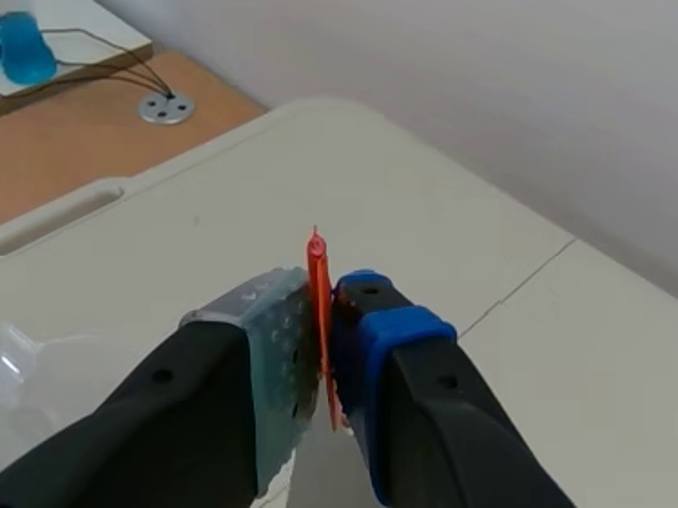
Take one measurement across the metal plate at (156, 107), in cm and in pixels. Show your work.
Actual span: about 7.4 cm
Edges: (138, 108), (194, 108)
Span in the image = 194 - 138 = 56 px
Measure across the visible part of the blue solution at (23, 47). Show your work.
Actual span: about 6.2 cm
Edges: (0, 57), (43, 39)
Span in the image = sqrt((43 - 0)^2 + (57 - 39)^2) = 47 px
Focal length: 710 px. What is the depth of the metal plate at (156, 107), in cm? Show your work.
Distance = focal length * actual span / span in the image = 710 * 7.4 / 56 = 93.8 cm
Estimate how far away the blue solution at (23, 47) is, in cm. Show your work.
Distance = focal length * actual span / span in the image = 710 * 6.2 / 47 = 93.7 cm
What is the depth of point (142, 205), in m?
0.519
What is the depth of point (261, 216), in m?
0.525
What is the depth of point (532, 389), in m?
0.444
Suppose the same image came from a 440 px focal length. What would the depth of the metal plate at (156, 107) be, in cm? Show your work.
Distance = focal length * actual span / span in the image = 440 * 7.4 / 56 = 58.1 cm
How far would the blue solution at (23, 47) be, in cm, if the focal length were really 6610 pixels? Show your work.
Distance = focal length * actual span / span in the image = 6610 * 6.2 / 47 = 872.0 cm
